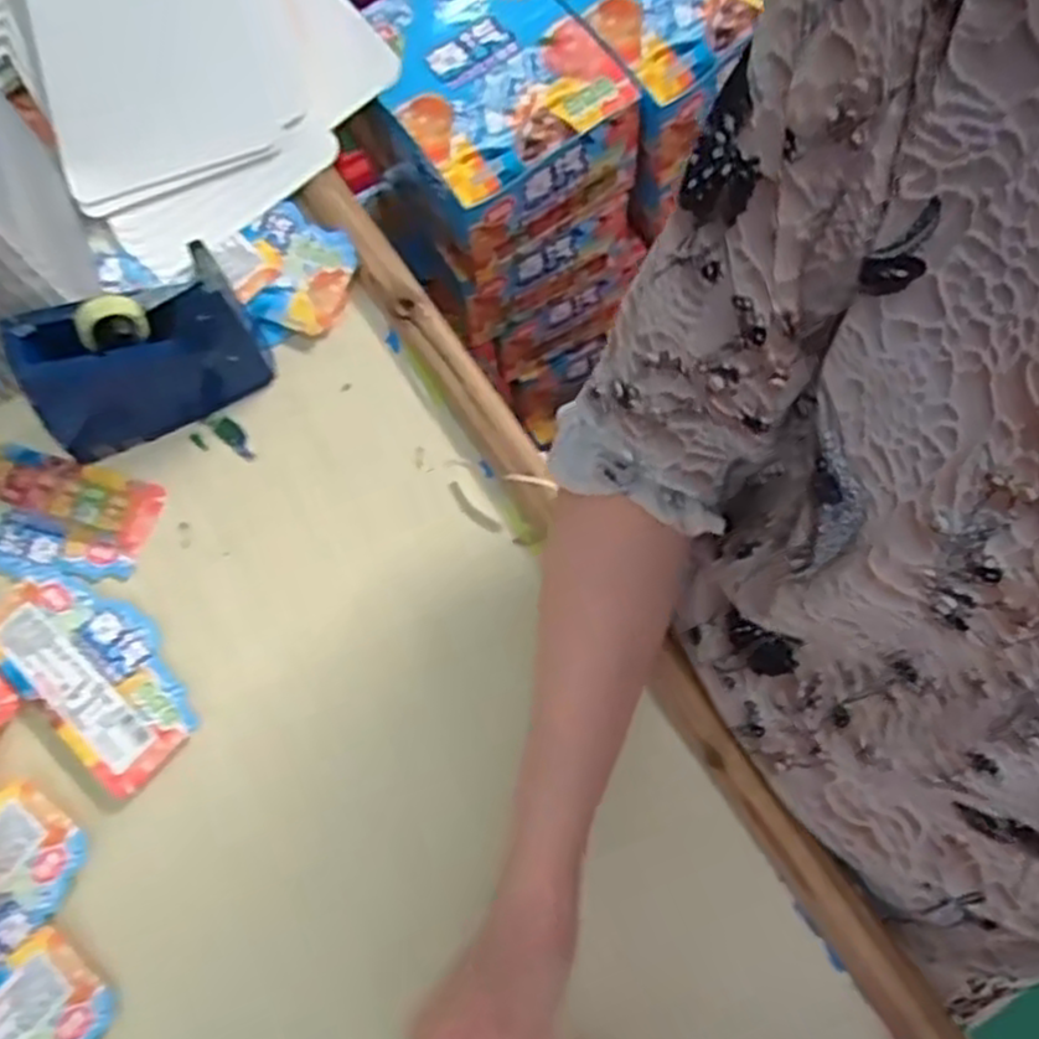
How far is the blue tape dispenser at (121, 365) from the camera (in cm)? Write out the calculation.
Edges: (28, 403), (244, 313)
Physical size ≈ 14.0 cm
Apparent size = √((244 − 28)² + (403 − 313)²) = 234 px
Focal length ≈ 880 px
Depth = focal length × physical size / apparent size = 880 × 14.0 / 234 = 52.6 cm
